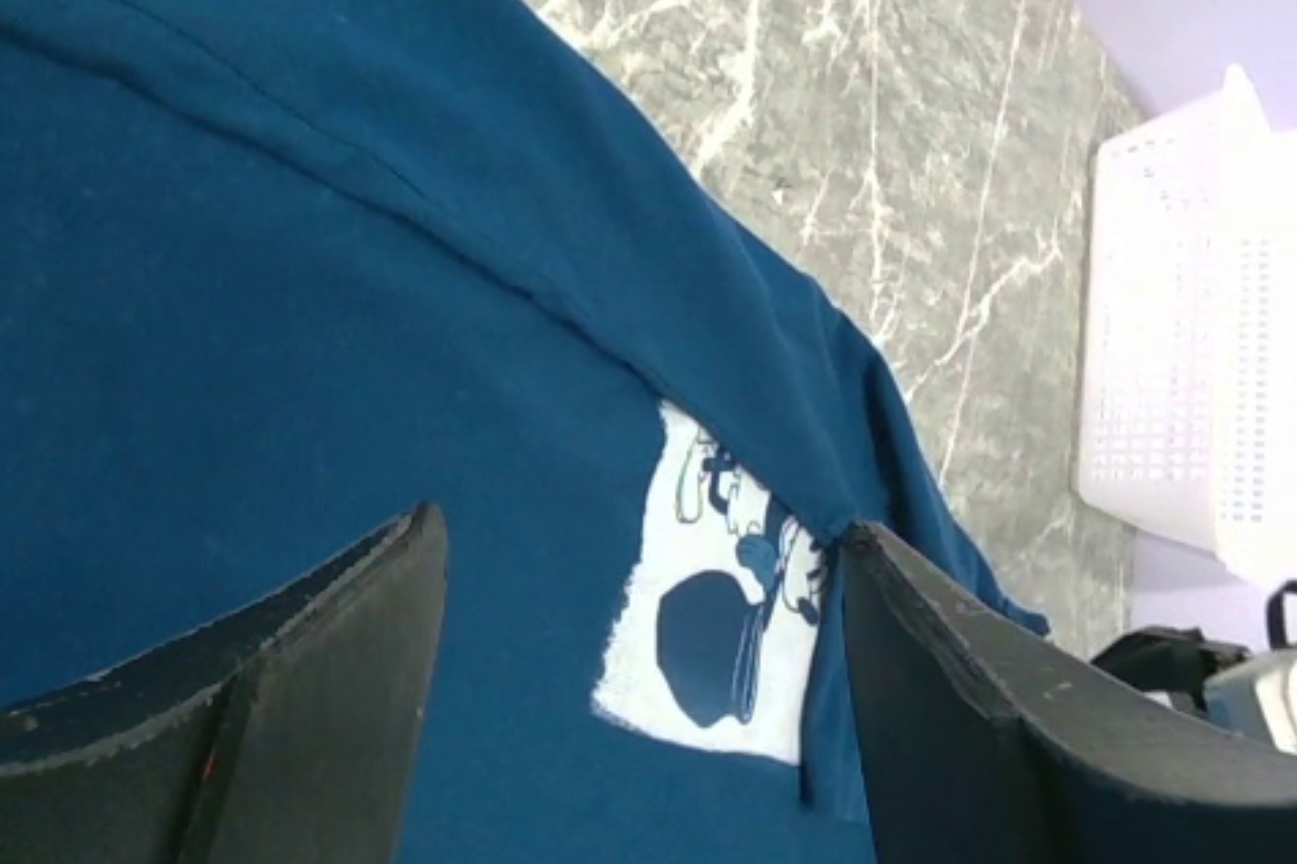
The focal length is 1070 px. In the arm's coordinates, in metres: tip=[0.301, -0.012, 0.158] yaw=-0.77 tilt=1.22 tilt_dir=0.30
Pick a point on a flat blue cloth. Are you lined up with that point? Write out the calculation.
Flat blue cloth: at (227, 295)
Where the gripper would land if lowered straight down: (146, 520)
Offset right in the picture ≈ 0.016 m
Offset up in the picture ≈ 0.053 m
Picture right, in the arm's axes = (cos(yaw), sin(yaw)) = (cos(-0.77), sin(-0.77)) = (0.718, -0.696)
Picture up, in the arm's axes = (-sin(yaw), cos(yaw)) = (0.696, 0.718)
Move = offset right × picture right + offset up × picture up = 0.016 × (0.718, -0.696) + 0.053 × (0.696, 0.718) = (0.048, 0.027) m
Goal = tip + move = (0.301, -0.012) + (0.048, 0.027) = (0.349, 0.015) m
Length of the move = √(0.048² + 0.027²) = 0.055 m
Lined up (within 0.02 m)? 0.055 ≥ 0.02, so no
